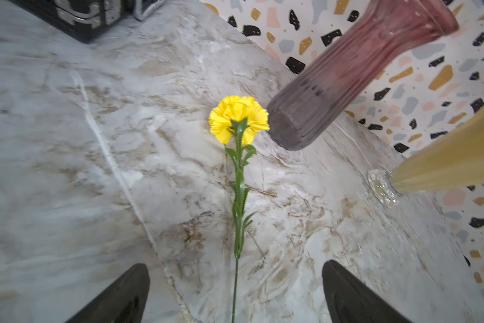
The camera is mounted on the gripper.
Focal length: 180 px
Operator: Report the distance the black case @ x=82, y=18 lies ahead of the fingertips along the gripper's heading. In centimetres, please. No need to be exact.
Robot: about 18 centimetres
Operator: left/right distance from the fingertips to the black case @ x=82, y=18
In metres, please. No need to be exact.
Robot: 0.16 metres to the left
